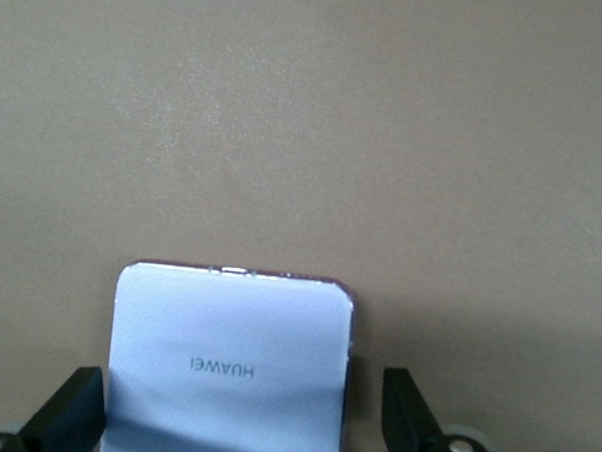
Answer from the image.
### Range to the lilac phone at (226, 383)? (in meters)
Roughly 0.146 m

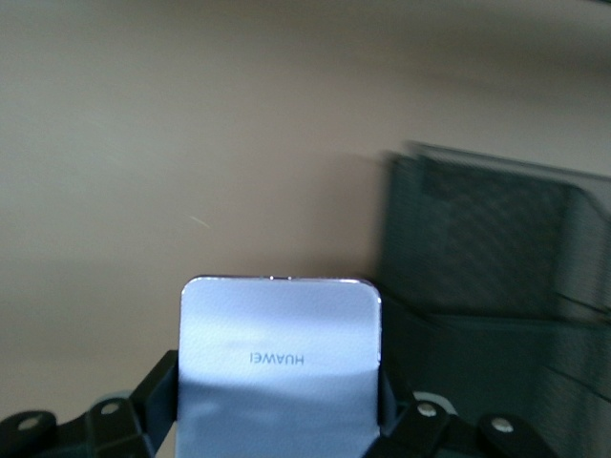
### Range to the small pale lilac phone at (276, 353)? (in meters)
Roughly 0.137 m

